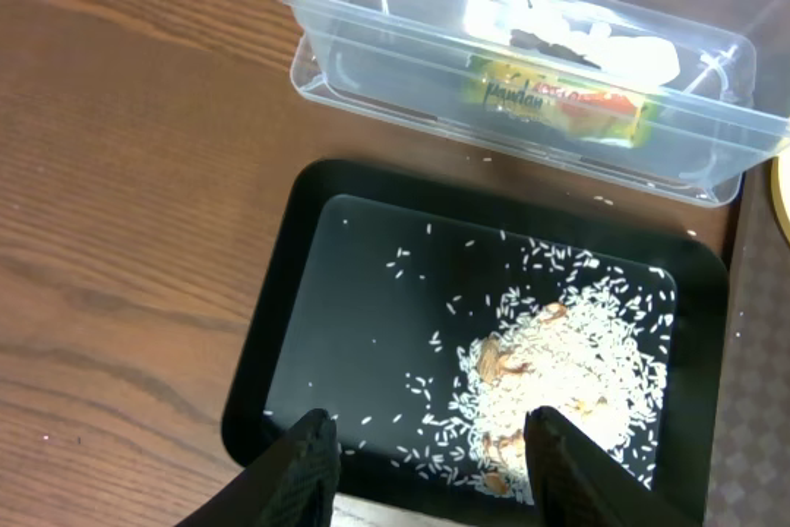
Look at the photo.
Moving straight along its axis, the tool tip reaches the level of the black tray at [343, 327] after 7.5 in.
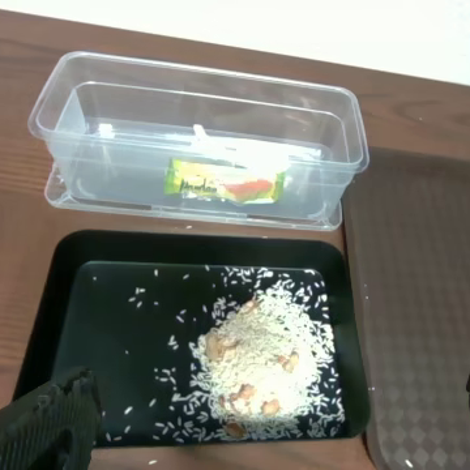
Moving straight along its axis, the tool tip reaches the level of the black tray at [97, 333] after 9.0 in.
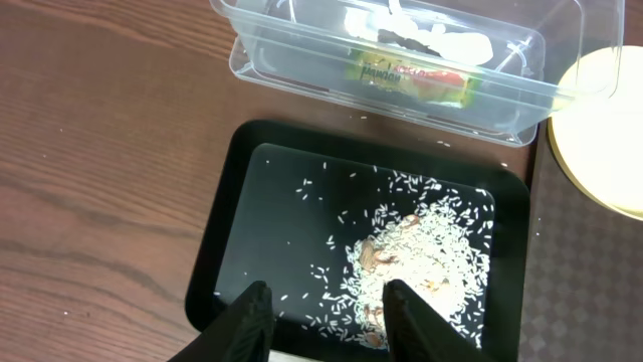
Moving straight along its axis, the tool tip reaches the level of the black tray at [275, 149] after 9.5 in.
